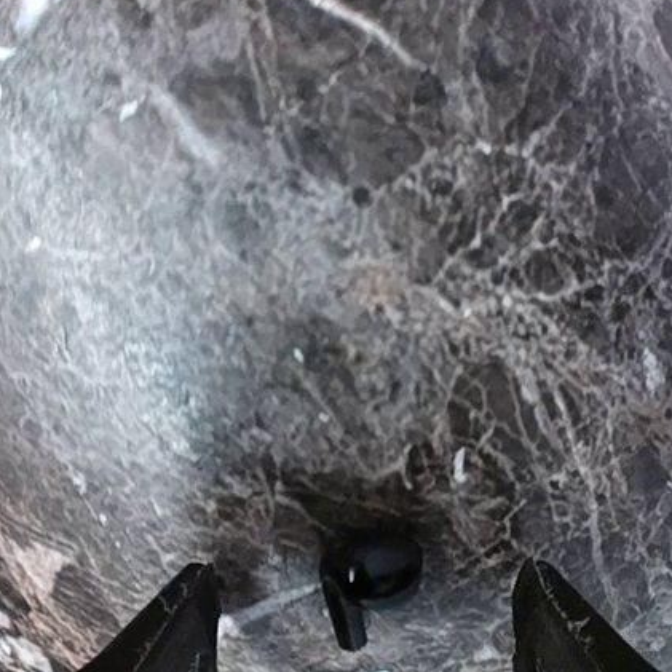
Prompt: how far from the black earbud are the gripper tips right now
I need it in inches.
Response: 0.2 in

